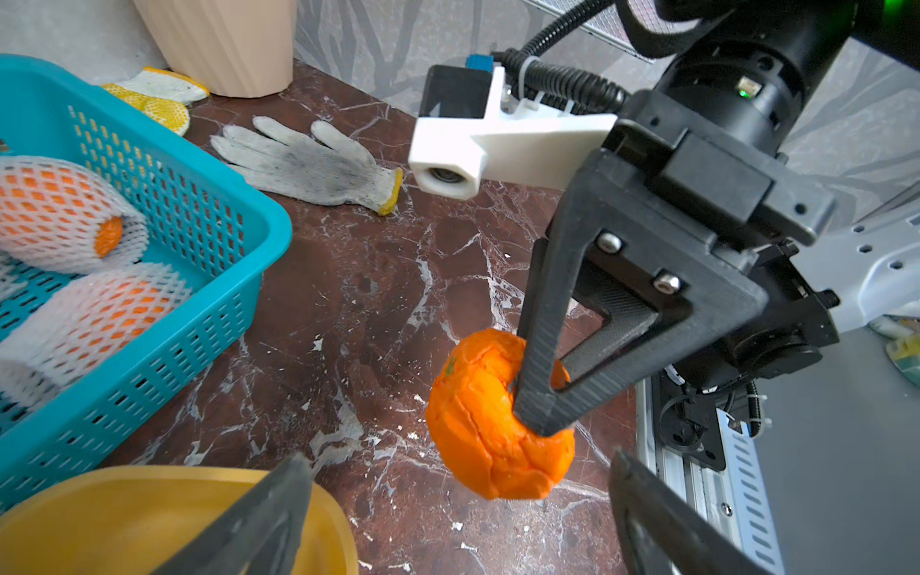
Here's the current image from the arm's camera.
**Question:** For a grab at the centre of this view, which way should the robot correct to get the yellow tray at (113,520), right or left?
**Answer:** left

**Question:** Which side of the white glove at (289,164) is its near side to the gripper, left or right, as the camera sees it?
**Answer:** right

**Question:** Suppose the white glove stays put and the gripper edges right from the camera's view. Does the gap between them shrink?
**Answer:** no

